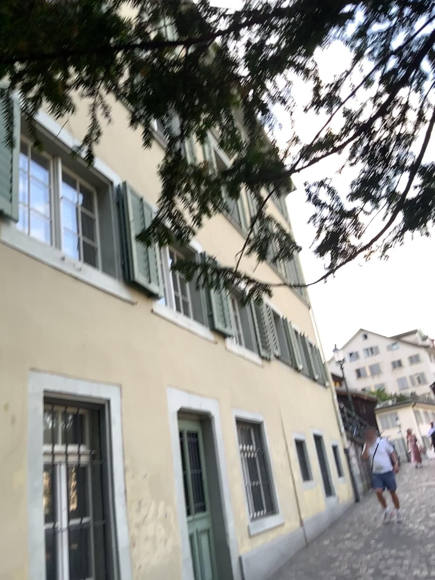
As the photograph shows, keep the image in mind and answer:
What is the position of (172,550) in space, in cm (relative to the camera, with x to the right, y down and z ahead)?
(-43, 244, 452)

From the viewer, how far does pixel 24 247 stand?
373cm

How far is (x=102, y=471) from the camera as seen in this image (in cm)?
406

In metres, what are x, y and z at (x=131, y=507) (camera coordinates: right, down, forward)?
(-0.75, 1.88, 4.16)

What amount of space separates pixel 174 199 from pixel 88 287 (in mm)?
3409

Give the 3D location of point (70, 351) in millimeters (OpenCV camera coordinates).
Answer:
(-1208, 512, 3953)

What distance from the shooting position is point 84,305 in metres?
4.28

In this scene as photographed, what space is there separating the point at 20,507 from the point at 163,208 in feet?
8.78

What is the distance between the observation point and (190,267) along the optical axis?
5.63 ft

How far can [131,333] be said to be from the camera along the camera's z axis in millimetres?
4941

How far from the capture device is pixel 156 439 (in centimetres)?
477

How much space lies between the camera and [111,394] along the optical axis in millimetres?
4246

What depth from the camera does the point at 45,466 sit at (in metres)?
3.63

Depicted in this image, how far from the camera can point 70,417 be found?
3.93 metres
